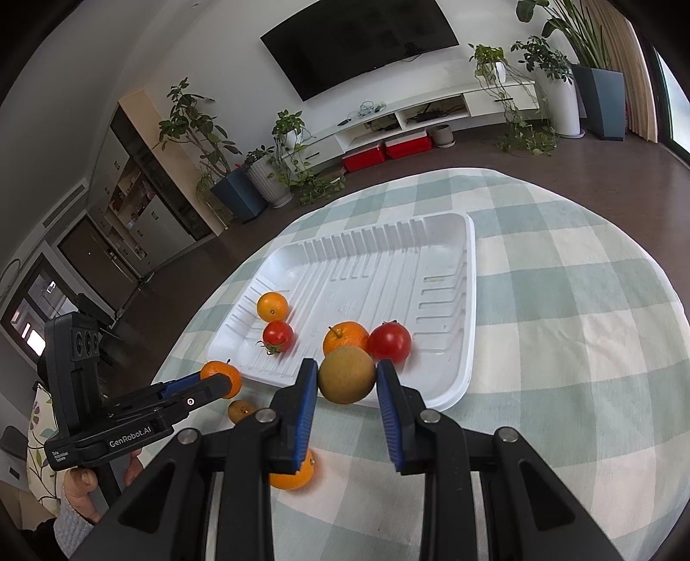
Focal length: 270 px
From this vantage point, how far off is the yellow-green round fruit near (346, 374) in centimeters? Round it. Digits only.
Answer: 11
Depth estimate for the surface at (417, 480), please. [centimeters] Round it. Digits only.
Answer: 13
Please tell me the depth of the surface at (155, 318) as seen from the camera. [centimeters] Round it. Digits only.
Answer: 222
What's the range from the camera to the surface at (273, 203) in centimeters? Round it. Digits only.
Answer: 228
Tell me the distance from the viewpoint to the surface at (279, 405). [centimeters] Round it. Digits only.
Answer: 8
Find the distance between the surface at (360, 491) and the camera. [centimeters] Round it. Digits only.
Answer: 14
